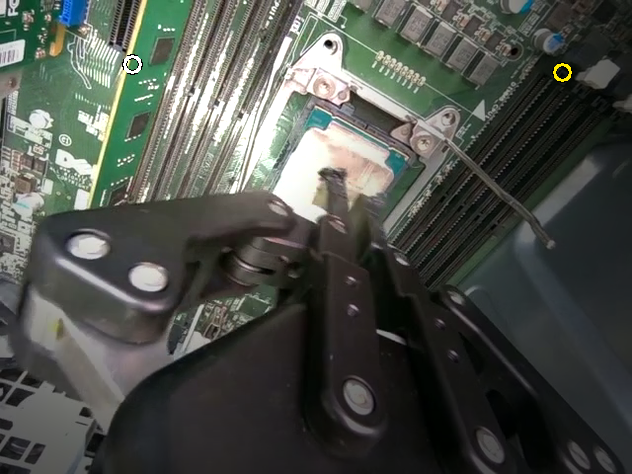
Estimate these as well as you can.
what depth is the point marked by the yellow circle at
13.6cm
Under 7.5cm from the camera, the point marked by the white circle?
nope
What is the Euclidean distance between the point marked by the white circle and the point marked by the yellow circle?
14.5cm
